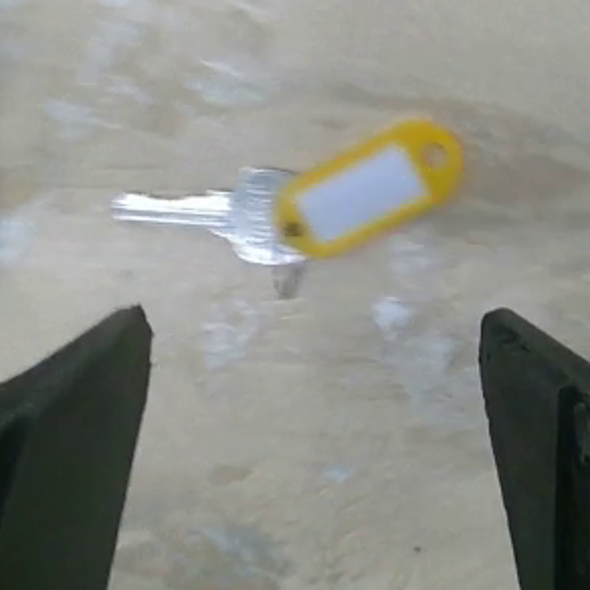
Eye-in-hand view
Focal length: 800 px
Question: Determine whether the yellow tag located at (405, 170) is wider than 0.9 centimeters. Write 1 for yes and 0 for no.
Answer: 1

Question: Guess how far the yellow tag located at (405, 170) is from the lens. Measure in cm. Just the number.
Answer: 19.2

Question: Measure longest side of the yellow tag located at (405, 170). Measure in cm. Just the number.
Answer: 5.0

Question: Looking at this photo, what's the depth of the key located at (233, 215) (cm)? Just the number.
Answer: 20.4

